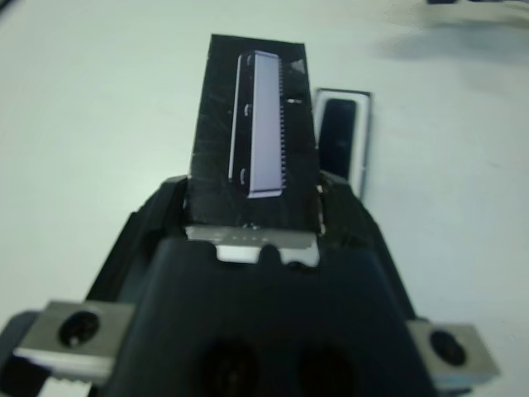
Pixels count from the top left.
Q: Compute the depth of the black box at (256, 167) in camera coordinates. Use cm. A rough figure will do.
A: About 10 centimeters
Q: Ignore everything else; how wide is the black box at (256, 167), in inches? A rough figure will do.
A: About 2 inches
